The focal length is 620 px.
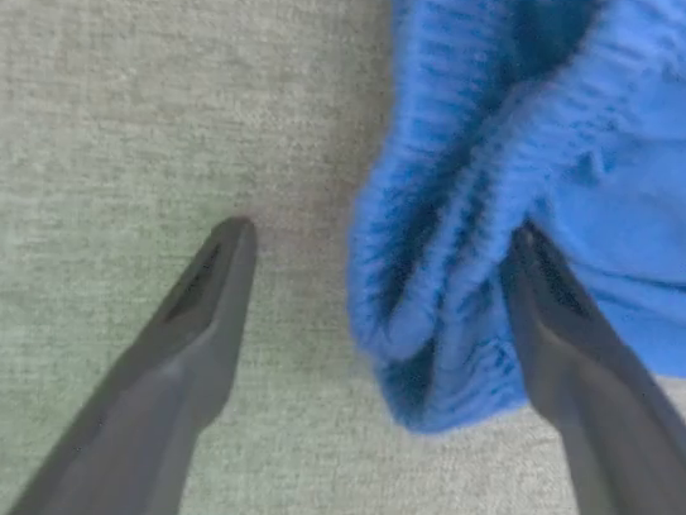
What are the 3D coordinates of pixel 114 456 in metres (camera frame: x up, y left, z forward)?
(-0.021, 0.025, 0.070)

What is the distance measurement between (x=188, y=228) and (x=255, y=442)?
0.145 feet

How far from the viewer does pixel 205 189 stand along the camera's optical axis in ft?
0.345

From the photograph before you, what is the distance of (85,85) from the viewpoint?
9.7cm

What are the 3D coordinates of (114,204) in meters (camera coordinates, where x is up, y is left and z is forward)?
(0.009, 0.038, 0.103)

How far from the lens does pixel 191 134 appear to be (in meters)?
0.102

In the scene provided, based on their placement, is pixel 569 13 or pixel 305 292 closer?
pixel 569 13

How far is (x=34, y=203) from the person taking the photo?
10.0 centimetres

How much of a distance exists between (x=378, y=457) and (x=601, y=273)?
57 mm

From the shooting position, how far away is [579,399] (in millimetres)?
76

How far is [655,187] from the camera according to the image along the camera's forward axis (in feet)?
0.339

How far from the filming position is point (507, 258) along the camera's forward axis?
9.8 cm

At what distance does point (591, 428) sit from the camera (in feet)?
0.238

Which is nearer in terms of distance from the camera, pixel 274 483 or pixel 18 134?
pixel 18 134

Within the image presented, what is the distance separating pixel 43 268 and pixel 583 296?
0.085m

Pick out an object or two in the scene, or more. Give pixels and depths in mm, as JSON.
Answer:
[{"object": "elastic waistband", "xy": [481, 76], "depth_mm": 93}]

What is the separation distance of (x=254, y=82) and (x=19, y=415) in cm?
7.1

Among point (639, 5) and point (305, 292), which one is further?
point (305, 292)
